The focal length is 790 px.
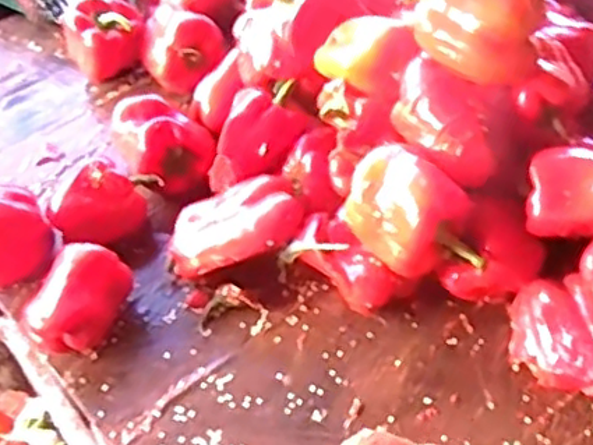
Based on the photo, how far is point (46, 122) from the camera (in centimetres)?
93.3

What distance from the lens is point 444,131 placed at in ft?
2.129

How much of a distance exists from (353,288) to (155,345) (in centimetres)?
18.9

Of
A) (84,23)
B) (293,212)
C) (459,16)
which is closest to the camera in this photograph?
(459,16)

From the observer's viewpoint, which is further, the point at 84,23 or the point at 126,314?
the point at 84,23

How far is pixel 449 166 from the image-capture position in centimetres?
65.4

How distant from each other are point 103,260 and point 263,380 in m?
0.172

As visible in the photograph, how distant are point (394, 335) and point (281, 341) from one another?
10.2cm

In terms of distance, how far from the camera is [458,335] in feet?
2.327

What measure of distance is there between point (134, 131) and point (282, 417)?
0.326 metres

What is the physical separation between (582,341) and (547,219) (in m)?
0.107

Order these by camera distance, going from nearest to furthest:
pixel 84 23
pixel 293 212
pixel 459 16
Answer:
pixel 459 16, pixel 293 212, pixel 84 23

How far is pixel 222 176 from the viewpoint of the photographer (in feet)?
2.526

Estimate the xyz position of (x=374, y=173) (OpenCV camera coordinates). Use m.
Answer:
(0.067, -0.040, 0.648)

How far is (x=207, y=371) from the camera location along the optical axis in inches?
27.75

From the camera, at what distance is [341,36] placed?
76.0cm

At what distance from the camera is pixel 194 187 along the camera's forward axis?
84.7 cm

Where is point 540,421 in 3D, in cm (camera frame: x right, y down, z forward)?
(20.9, 16.9, 64.9)

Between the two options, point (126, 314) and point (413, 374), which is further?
point (126, 314)

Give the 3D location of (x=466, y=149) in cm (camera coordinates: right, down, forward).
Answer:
(14.3, -6.0, 64.2)

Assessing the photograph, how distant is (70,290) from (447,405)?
33.2cm

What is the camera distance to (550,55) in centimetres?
67.1
